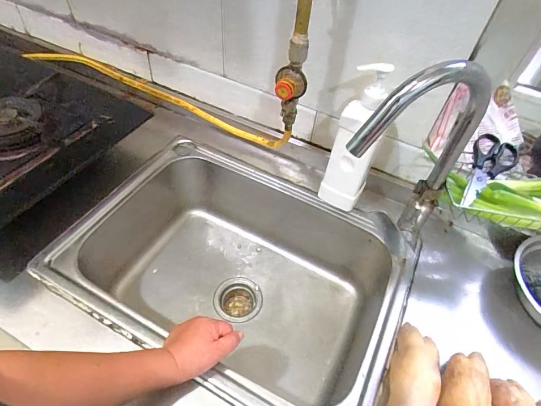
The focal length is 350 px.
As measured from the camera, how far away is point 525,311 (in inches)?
24.70

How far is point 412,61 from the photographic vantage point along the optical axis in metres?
0.529

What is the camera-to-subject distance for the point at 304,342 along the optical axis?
0.739m

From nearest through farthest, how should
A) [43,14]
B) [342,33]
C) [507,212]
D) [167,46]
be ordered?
1. [507,212]
2. [342,33]
3. [167,46]
4. [43,14]

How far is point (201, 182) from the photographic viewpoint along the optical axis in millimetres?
848

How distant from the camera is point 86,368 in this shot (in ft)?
1.247

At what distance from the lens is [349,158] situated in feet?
2.102

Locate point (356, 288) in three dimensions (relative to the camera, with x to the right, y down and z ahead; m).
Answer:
(0.202, 0.202, 0.814)

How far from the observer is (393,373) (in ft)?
1.662

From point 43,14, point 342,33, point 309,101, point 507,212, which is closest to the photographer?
point 507,212

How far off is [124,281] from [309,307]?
434 millimetres

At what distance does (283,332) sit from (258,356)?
7.9 centimetres

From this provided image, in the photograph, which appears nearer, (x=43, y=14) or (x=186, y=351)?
(x=186, y=351)

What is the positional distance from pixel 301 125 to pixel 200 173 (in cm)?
26.6

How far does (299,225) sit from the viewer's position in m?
0.820

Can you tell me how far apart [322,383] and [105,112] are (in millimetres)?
706

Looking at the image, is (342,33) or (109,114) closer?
(342,33)

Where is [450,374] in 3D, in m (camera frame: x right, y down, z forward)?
(0.251, 0.239, 0.483)

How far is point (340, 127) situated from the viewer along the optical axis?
0.630 meters

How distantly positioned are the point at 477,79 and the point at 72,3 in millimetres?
897

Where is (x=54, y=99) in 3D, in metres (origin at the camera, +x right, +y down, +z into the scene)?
(-0.449, -0.214, 0.718)

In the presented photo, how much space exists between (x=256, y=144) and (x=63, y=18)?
1.930 ft

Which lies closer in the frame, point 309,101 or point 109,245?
point 309,101
